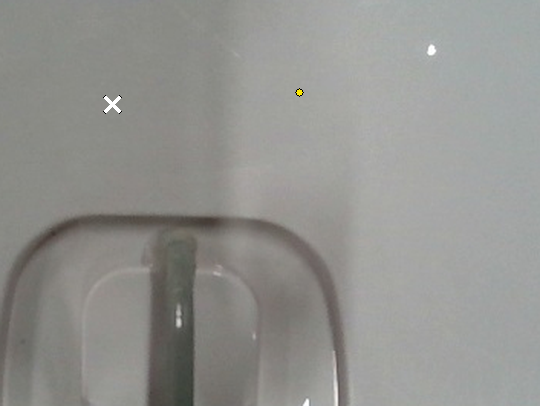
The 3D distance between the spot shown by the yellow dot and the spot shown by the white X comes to 0.048 m.
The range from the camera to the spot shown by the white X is 0.151 m.
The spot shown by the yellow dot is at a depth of 0.156 m.
